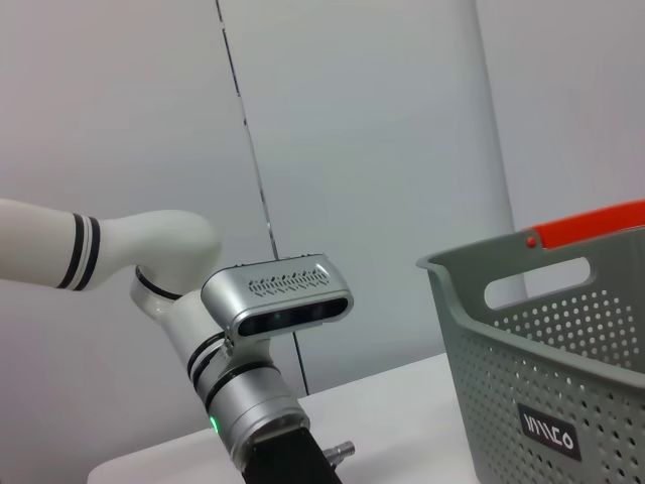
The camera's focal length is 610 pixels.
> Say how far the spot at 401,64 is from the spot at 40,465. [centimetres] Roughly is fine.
73 centimetres
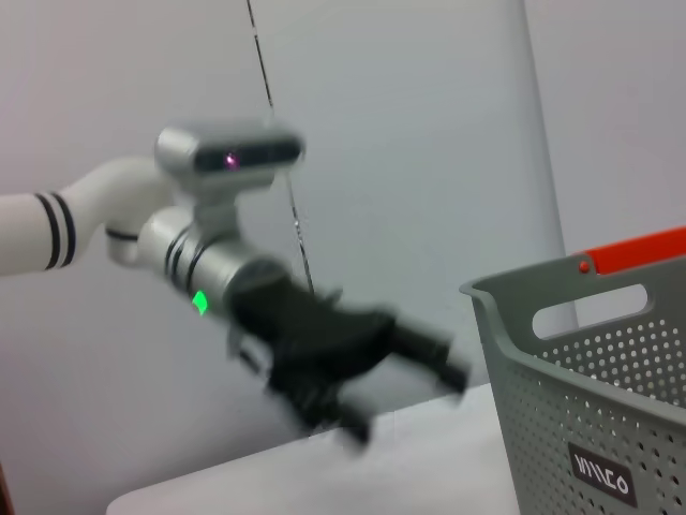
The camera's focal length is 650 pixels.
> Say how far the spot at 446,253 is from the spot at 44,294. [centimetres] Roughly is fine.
52 centimetres
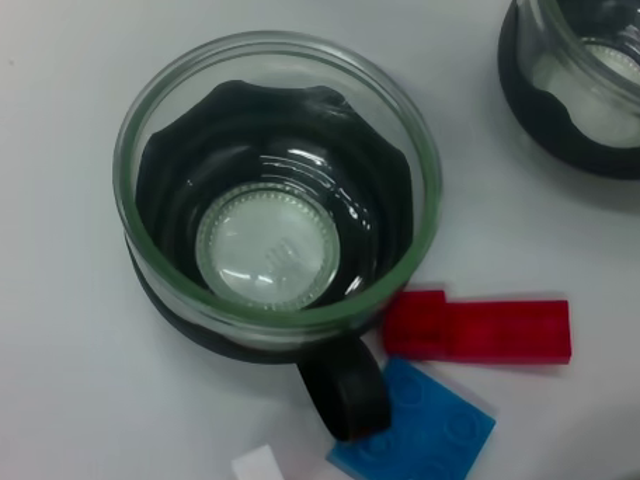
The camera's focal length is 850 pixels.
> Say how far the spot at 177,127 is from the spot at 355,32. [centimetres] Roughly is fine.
8 centimetres
